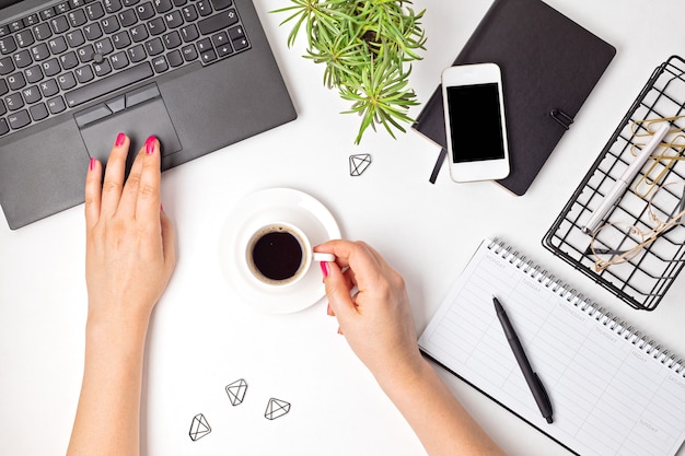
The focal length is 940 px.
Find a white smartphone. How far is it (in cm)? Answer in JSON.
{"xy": [475, 123], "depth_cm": 93.6}
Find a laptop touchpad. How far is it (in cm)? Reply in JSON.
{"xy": [129, 121], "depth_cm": 92.6}
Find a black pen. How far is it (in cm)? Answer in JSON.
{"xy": [524, 363], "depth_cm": 94.8}
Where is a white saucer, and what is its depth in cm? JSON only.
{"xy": [259, 218], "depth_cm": 93.3}
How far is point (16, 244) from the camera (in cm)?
94.9
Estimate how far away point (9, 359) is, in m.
0.948
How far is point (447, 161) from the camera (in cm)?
95.8
